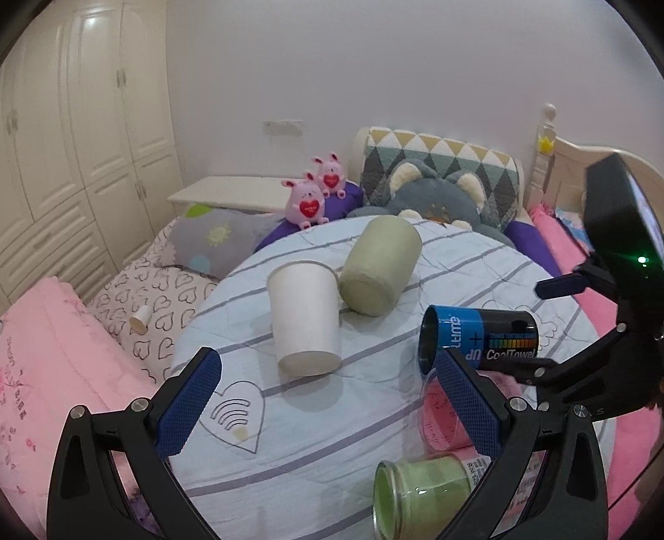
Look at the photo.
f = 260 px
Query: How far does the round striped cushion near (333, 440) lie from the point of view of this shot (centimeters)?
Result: 16.9 cm
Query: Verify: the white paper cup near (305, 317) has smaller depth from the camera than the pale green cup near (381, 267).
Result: yep
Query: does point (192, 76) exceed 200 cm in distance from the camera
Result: nope
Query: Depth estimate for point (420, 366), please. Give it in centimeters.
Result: 22.1 cm
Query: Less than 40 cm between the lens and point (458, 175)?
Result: nope
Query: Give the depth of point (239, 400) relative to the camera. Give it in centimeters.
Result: 19.2 cm
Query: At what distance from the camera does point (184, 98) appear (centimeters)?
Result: 126.9 cm
